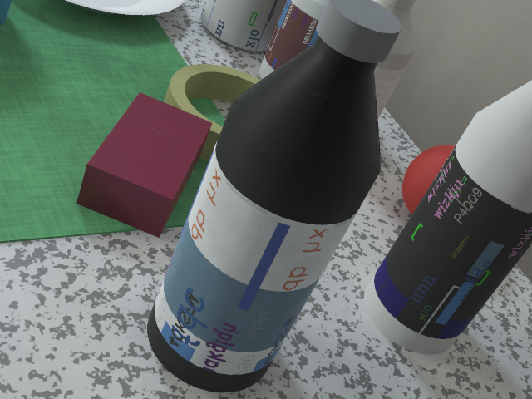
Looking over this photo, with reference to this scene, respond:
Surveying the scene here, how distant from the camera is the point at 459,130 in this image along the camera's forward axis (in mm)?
954

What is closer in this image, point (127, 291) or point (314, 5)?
point (127, 291)

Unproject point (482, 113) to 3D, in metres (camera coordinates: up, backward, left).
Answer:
(0.045, -0.388, -0.113)

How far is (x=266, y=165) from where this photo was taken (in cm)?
29.1

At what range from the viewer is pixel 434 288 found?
415 mm

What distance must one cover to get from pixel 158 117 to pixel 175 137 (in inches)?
0.83

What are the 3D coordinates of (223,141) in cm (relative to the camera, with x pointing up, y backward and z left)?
(2.4, -31.0, 1.8)

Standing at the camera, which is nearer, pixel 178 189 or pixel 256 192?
pixel 256 192

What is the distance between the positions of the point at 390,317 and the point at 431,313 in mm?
26

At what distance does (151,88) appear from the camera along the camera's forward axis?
1.837ft

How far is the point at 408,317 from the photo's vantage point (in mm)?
432

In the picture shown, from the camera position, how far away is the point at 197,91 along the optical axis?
1.859 feet

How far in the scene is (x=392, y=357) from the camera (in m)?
0.433

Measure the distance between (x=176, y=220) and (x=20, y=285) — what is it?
0.358ft

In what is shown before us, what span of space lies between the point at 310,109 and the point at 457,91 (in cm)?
71.5

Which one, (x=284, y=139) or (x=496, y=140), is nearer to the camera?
(x=284, y=139)

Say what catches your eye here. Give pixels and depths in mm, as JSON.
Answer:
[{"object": "bottle", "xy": [274, 204], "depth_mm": 297}]

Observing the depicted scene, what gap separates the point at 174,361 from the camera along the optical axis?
0.364 m
